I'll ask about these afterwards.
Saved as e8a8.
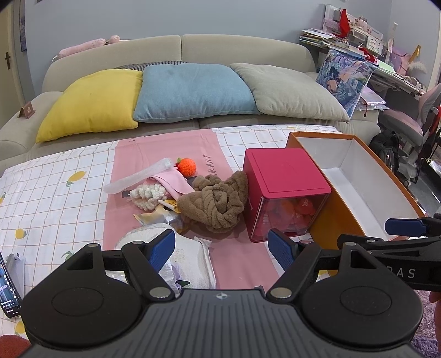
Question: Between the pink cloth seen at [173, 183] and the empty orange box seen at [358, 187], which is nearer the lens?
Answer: The pink cloth.

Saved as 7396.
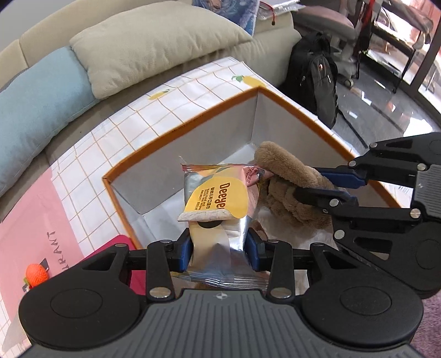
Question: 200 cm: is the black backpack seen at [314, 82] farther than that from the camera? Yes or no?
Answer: No.

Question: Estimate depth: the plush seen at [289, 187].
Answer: 17.0 cm.

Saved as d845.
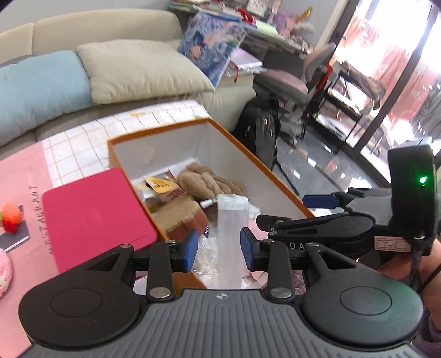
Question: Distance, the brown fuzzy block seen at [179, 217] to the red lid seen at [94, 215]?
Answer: 10.2 cm.

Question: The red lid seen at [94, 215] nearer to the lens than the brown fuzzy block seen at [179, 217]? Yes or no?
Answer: Yes.

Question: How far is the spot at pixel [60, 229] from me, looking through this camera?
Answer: 16.4 cm.

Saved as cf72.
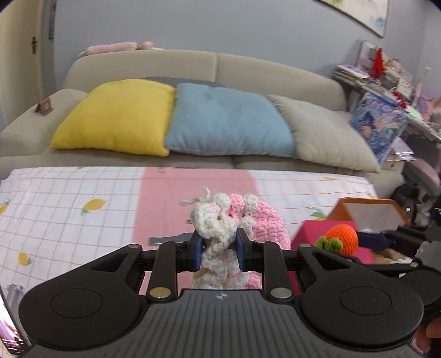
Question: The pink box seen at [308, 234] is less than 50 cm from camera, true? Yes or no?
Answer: Yes.

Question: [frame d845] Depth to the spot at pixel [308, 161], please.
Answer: 146.3 cm.

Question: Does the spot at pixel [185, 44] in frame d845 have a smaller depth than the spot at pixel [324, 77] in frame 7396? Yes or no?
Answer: No.

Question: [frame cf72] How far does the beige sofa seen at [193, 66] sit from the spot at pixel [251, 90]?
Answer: 36.9 cm.

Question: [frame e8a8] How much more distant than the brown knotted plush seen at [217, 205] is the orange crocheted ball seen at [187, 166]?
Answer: 11.4 cm.

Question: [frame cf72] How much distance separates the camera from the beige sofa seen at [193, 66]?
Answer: 103.2 cm.

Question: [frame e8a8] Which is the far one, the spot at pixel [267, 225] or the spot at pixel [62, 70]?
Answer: The spot at pixel [62, 70].

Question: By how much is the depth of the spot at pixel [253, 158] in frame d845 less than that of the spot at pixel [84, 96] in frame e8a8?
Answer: 20.5 cm.

